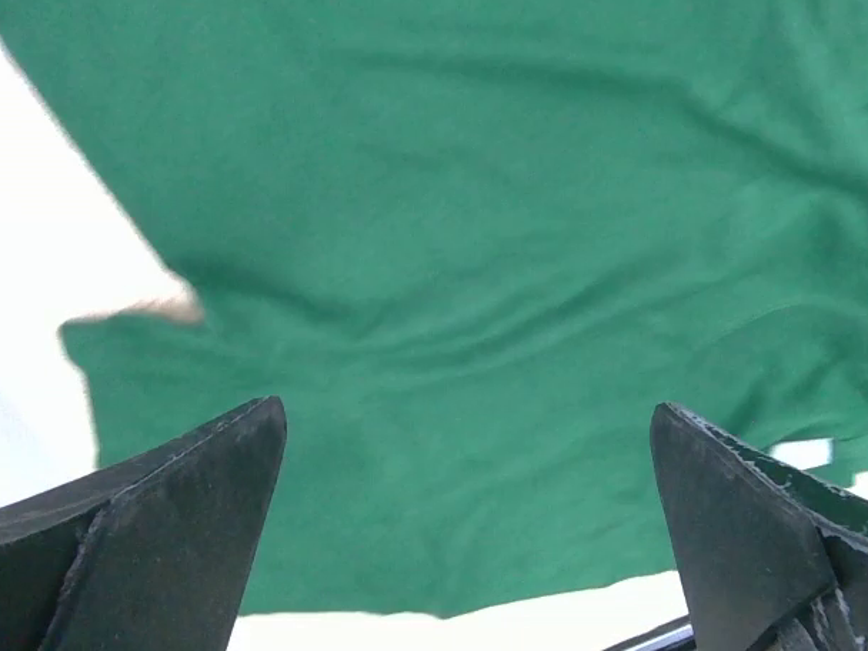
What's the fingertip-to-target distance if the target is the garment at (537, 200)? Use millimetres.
173
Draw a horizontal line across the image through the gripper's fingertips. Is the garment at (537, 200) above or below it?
above
